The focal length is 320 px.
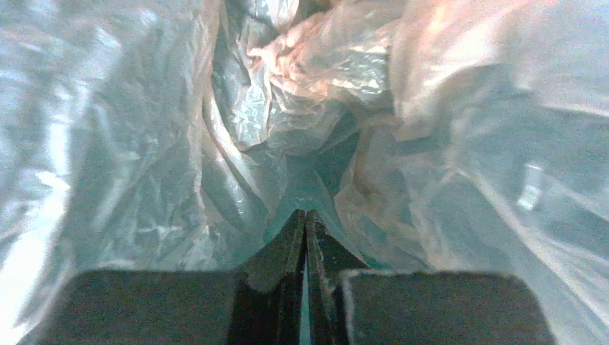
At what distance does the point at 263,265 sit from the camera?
8.0 centimetres

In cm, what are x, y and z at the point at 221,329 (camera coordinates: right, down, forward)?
(-0.8, 1.5, 2.9)

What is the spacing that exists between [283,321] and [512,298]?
33 mm

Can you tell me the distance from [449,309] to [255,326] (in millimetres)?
23

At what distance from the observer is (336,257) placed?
0.09 m

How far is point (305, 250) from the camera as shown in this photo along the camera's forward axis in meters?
0.11

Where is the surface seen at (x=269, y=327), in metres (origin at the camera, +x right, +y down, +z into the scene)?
(-0.006, 0.025, 0.051)

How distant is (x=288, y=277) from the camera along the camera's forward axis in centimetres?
7.3

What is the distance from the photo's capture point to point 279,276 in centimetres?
7.3

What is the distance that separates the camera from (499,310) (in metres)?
0.03

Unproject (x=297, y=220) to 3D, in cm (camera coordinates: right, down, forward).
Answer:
(-0.3, 1.9, 12.4)

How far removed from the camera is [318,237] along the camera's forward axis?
0.336 feet

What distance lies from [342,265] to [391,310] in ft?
0.17

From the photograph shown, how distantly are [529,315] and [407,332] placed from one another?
0.01 meters

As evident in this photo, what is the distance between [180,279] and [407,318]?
0.02 meters

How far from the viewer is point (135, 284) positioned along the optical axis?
0.03 meters

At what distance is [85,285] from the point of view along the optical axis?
32mm
